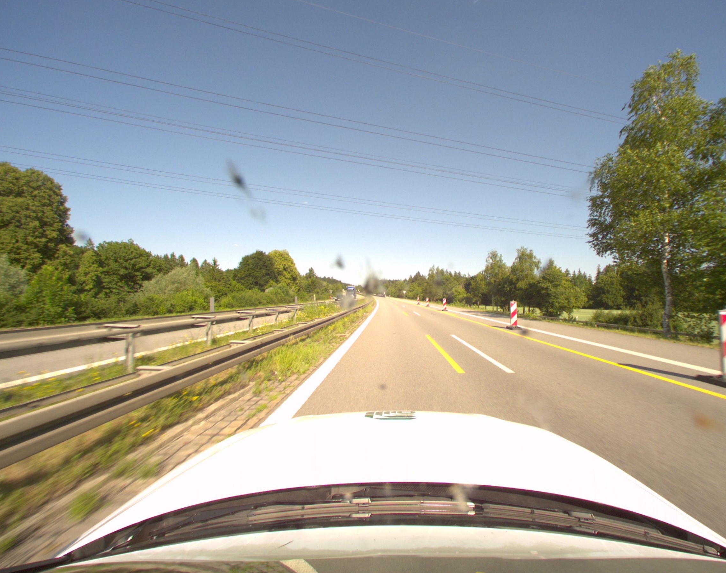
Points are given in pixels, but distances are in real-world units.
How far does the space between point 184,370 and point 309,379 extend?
2.52 meters

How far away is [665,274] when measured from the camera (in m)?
12.5

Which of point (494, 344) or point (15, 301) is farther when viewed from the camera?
point (15, 301)

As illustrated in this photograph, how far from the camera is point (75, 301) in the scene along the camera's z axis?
18.8 m

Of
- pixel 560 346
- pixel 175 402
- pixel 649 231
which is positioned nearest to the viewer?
pixel 175 402

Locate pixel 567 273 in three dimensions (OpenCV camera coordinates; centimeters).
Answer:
(3778, -232, 5423)

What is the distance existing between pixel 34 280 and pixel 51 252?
5996cm

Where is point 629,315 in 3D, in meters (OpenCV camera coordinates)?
(33.47, 3.58, 36.20)

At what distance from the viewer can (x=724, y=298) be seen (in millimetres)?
10804

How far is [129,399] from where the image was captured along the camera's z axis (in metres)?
3.13

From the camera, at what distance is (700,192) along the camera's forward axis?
12138mm

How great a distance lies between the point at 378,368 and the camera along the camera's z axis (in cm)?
655

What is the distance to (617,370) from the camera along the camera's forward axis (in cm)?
557

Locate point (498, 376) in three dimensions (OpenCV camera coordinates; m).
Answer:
(2.56, 1.67, 5.58)

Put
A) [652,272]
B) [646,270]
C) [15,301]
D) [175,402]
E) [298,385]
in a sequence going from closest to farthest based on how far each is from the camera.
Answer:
[175,402], [298,385], [652,272], [646,270], [15,301]

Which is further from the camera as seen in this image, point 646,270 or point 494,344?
point 646,270

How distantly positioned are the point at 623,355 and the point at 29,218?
8365cm

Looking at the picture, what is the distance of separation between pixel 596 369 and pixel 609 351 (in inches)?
97.1

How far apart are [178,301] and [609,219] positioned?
30527 mm

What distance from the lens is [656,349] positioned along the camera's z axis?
7.47 meters

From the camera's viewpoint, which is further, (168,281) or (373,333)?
(168,281)

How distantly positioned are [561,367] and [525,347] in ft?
8.17

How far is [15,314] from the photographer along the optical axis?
15169 mm
